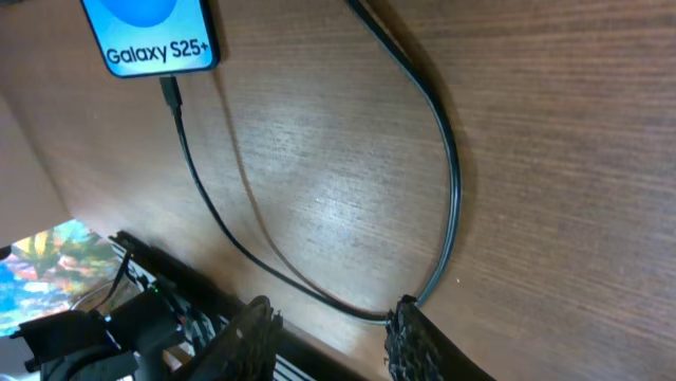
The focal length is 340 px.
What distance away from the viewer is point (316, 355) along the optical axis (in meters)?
0.31

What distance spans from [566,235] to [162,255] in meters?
0.47

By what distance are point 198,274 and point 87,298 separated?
2.25 meters

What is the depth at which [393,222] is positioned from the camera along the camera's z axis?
0.18 metres

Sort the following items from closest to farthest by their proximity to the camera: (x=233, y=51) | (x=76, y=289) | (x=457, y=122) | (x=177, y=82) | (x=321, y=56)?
(x=457, y=122), (x=321, y=56), (x=233, y=51), (x=177, y=82), (x=76, y=289)

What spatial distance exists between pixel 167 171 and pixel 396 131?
0.26 metres

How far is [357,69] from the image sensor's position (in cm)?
15.8

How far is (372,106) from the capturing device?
0.16m

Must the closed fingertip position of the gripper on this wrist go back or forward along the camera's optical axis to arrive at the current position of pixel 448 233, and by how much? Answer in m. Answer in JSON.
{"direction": "forward", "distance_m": 0.067}

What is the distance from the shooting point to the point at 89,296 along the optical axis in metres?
2.12

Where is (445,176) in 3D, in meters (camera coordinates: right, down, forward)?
(0.049, -0.006, 0.154)

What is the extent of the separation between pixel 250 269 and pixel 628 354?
263mm

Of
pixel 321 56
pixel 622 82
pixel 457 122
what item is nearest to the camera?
pixel 622 82

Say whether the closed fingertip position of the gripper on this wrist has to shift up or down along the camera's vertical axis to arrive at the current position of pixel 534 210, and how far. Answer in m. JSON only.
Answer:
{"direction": "up", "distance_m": 0.027}

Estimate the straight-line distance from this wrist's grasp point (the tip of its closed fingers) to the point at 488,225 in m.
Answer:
0.09

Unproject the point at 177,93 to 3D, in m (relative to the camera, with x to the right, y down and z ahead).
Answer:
(-0.116, -0.071, 0.252)

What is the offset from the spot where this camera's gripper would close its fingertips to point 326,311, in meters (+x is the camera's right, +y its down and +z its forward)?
(-0.006, 0.059, 0.168)

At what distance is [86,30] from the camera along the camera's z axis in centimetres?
32.2

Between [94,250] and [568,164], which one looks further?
[94,250]

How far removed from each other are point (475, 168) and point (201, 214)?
26.7cm

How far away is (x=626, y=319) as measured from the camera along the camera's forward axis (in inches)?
5.16

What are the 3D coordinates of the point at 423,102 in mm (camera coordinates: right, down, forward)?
(37, -37, 145)

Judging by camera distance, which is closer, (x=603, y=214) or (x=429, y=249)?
(x=603, y=214)

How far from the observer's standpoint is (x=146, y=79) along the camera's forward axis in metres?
0.29

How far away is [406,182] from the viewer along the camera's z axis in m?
0.17

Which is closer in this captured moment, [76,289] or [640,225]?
[640,225]

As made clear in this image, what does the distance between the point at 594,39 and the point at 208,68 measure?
19.8cm
